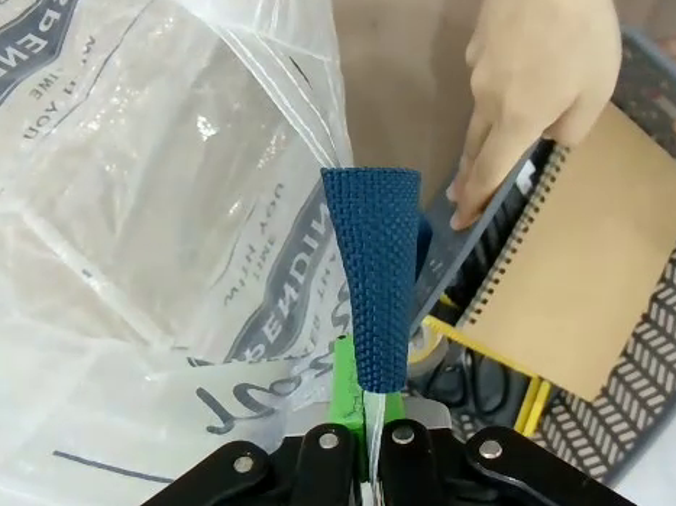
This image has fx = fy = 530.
How far is the surface at column 540, row 467 from where the picture was taken? 0.087 m
Find the depth of the surface at column 264, row 469. 0.093 m
If I'm looking through this camera, how far away is the surface at column 404, row 114? 0.374 m
depth of the surface at column 414, row 152 0.381 m
Need depth of the surface at column 329, row 503 from the camera. 0.083 m
What's the distance to the surface at column 377, row 18 from the camera position? 0.355 m
The surface at column 523, row 479 — depth? 0.085 m
